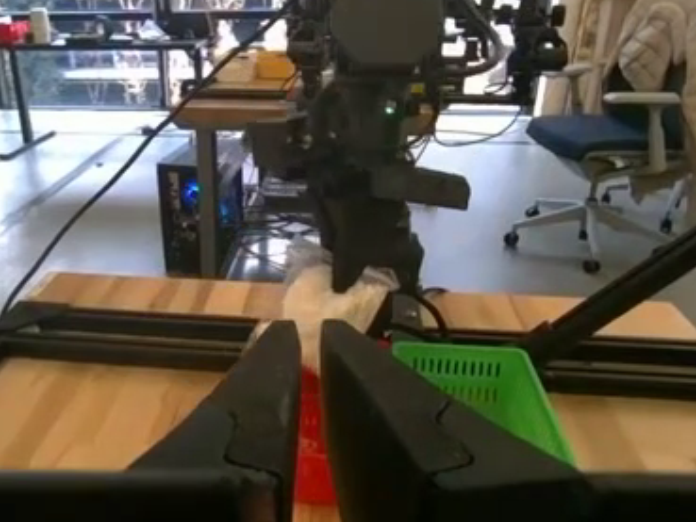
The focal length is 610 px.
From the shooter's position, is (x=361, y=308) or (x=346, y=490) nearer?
(x=346, y=490)

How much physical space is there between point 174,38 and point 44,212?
156.3 cm

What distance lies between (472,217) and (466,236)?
0.919 ft

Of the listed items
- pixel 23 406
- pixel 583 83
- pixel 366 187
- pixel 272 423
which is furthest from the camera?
pixel 583 83

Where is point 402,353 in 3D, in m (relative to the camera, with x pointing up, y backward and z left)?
(-0.081, -0.553, -0.046)

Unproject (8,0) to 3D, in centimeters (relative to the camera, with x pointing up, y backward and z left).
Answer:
(194.9, -417.6, 253.0)

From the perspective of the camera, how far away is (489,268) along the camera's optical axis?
272.1cm

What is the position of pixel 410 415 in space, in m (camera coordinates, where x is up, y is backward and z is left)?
(-0.018, -0.072, -0.007)

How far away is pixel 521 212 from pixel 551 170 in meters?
0.796

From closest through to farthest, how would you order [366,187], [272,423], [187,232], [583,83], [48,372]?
[272,423] → [366,187] → [48,372] → [187,232] → [583,83]

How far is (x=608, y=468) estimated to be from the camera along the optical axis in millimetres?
512

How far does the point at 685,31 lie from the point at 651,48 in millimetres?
141

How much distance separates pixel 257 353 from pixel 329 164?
1.116 feet

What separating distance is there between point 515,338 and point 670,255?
0.162 meters

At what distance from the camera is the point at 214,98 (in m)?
1.890

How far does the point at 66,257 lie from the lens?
8.892ft

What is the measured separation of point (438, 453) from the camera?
0.210ft

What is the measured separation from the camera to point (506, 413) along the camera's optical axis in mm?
554

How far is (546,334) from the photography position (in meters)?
0.584

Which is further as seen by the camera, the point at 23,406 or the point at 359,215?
the point at 23,406

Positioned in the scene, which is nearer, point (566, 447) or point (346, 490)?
point (346, 490)

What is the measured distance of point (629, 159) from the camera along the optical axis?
2786 millimetres

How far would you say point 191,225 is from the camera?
102.71 inches
